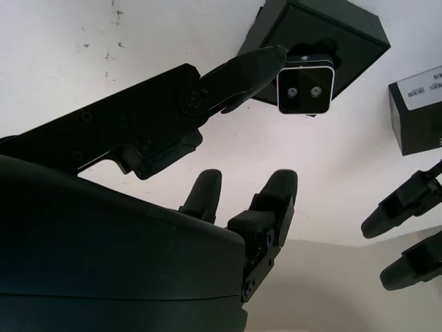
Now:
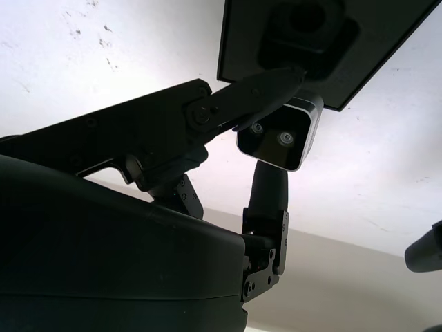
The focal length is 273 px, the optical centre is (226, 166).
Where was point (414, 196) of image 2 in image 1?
[337, 185]
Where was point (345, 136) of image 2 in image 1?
[298, 139]
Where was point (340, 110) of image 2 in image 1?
[314, 115]
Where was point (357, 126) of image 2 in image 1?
[308, 131]
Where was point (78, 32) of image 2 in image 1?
[86, 45]
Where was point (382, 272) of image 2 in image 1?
[308, 259]
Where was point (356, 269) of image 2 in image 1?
[288, 260]
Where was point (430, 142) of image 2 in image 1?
[353, 140]
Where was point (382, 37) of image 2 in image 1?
[352, 67]
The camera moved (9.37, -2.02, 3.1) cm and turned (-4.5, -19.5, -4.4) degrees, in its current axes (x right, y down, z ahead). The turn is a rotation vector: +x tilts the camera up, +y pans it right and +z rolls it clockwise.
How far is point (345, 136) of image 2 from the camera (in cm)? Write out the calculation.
In image 1: (298, 139)
Lens distortion: small
Without the rotation = (298, 139) rotated by (4.5, 19.5, 4.4) degrees = (417, 121)
Disparity in x = 417 - 345 = 72 px
Pixels from centre = 417 - 226 = 191 px
Depth = (focal length * move right - pixels from centre * move ahead) / disparity = (273 * 9.37 - 191 * 3.1) / 72 = (2558.01 - 592.1) / 72 = 1965.91 / 72 = 27.3 cm
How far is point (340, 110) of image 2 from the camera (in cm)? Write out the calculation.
In image 1: (314, 115)
Lens distortion: small
Without the rotation = (314, 115) rotated by (4.5, 19.5, 4.4) degrees = (444, 92)
Disparity in x = 444 - 340 = 104 px
Pixels from centre = 444 - 226 = 218 px
Depth = (focal length * move right - pixels from centre * move ahead) / disparity = (273 * 9.37 - 218 * 3.1) / 104 = (2558.01 - 675.8) / 104 = 1882.21 / 104 = 18.1 cm
